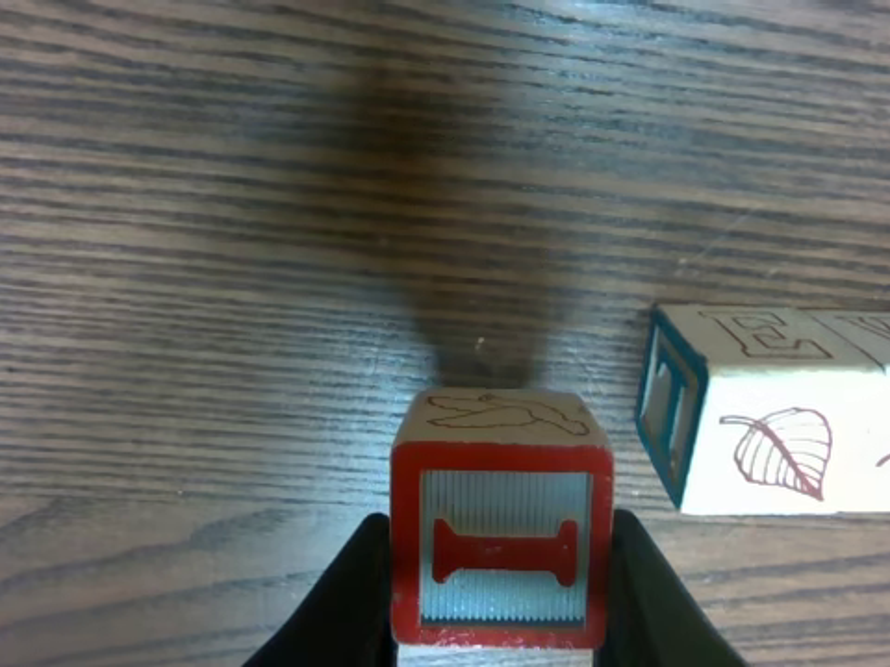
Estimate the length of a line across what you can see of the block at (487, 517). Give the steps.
Real size: about 3.0 cm
Edges: (392, 515), (611, 521)
Size in the image = sqrt((611 - 392)^2 + (521 - 515)^2) = 219 px
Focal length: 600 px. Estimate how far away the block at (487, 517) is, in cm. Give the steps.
Depth = focal length * real size / size in the image = 600 * 3.0 / 219 = 8.2 cm
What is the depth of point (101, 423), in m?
0.126
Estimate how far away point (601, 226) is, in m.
0.115
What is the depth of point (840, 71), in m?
0.106
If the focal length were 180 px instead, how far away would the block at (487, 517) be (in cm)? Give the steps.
Depth = focal length * real size / size in the image = 180 * 3.0 / 219 = 2.5 cm
